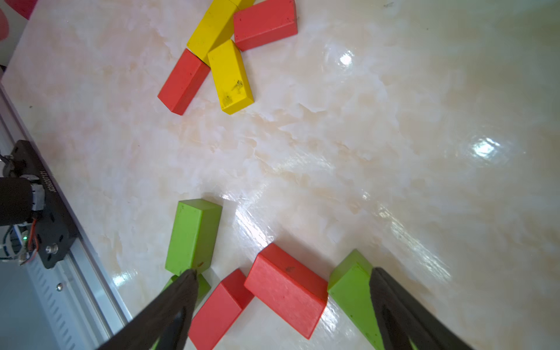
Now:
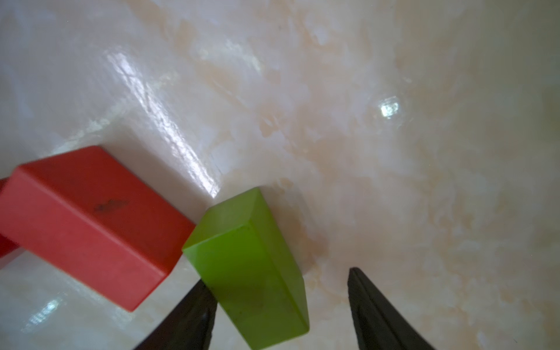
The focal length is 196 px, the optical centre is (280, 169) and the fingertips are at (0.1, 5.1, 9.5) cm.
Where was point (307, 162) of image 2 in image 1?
[386, 222]
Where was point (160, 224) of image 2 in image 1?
[311, 280]
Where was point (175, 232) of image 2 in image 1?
[319, 284]
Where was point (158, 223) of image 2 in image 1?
[310, 279]
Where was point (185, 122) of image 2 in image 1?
[310, 219]
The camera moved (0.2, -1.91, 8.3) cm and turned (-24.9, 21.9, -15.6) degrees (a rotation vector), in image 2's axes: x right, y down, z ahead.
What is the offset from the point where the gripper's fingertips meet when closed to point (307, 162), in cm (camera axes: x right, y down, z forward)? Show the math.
Same point in image 1: (386, 222)
Lens distortion: small, but non-square pixels can throw off triangulation
Depth ≈ 9.8 cm
Right of the camera = (x - centre x) * depth / focal length = (307 - 280) * 9.8 / 196 = 1.4 cm
Down from the camera = (y - centre y) * depth / focal length = (162 - 169) * 9.8 / 196 = -0.4 cm
From the fingertips = (right, down, depth) - fingertips = (1.4, -0.4, 9.8) - (0.1, 5.1, 9.5) = (1.3, -5.5, 0.3) cm
Between the fingers? no
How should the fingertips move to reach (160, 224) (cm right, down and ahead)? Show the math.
Same point in image 1: (311, 280)
Lens distortion: small
With the camera's turn undone = (311, 280) rotated by (24.9, -21.9, 15.6) degrees = (218, 181)
Disparity in x = 218 - 160 = 58 px
Pixels from centre = 218 - 280 = -62 px
Depth = (focal length * move right - pixels from centre * move ahead) / disparity = (196 * 0.2 - (-62) * 8.3) / 58 = (39.2 - (-514.6)) / 58 = 553.8 / 58 = 9.5 cm
Right of the camera ≈ -5.9 cm
Down from the camera ≈ 2.5 cm
From the fingertips = (right, down, depth) - fingertips = (-5.9, 2.5, 9.5) - (0.1, 5.1, 9.5) = (-6.0, -2.6, 0.0) cm
Between the fingers? no
